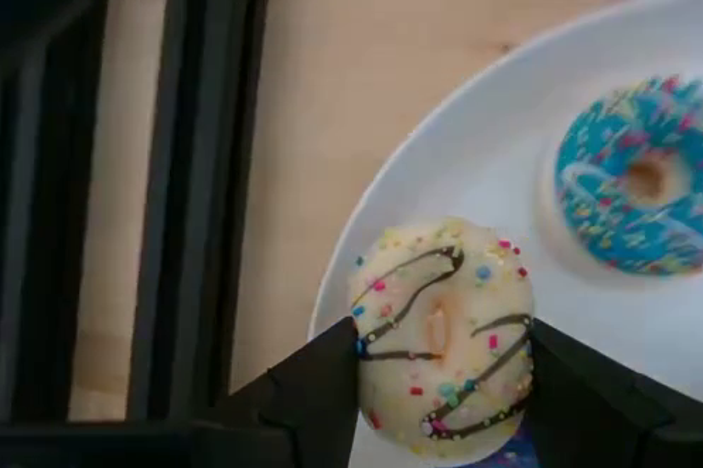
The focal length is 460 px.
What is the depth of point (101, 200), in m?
0.138
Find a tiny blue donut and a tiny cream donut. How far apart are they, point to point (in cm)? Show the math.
Tiny blue donut: at (658, 160), depth ≈ 10.6 cm
Tiny cream donut: at (442, 299), depth ≈ 9.5 cm
Difference across the image ≈ 6.0 cm
Depth difference = 10.6 - 9.5 = 1.1 cm
Straight-line distance = √(difference across the image² + depth difference²) = √(6.0² + 1.1²) = 6.1 cm
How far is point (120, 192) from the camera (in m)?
0.137
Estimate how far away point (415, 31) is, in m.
0.129
